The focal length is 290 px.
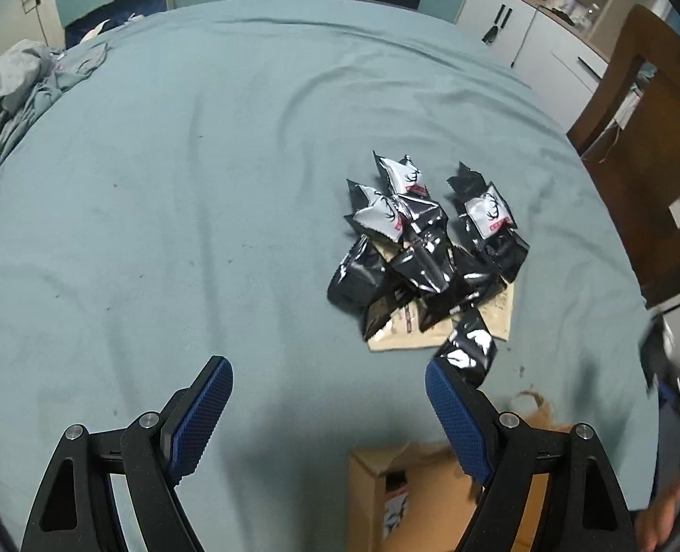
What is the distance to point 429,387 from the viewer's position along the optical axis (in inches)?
4.33

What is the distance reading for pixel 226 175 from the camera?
257 mm

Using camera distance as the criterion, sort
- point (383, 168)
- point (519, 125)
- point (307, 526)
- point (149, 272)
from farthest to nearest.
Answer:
point (519, 125)
point (383, 168)
point (149, 272)
point (307, 526)

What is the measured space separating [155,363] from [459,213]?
0.296 metres

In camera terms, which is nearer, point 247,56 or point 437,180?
point 437,180

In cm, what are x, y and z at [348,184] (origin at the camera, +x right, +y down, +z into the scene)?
(0.8, -8.5, 26.0)

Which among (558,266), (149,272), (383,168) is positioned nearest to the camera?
(149,272)

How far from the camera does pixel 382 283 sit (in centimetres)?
21.7

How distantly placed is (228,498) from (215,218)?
9.17 inches

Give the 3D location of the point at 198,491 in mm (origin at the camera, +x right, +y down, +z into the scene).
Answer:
(-105, 163, 156)

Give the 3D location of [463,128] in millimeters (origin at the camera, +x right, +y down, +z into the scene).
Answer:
(177, -209, 352)

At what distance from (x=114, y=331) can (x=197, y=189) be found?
0.494 ft

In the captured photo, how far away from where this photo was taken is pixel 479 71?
0.458 meters

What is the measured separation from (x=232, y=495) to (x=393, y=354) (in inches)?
6.74

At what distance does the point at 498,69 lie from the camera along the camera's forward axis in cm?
50.5

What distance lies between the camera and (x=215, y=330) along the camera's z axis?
205 mm

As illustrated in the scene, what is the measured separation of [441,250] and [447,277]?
0.96 inches

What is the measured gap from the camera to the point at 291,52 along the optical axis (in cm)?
36.5

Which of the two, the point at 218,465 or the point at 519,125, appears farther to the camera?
the point at 519,125

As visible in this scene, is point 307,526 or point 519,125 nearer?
point 307,526

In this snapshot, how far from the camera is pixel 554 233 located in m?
0.312

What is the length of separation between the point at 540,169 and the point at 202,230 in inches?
18.56

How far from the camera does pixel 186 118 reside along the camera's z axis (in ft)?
0.918
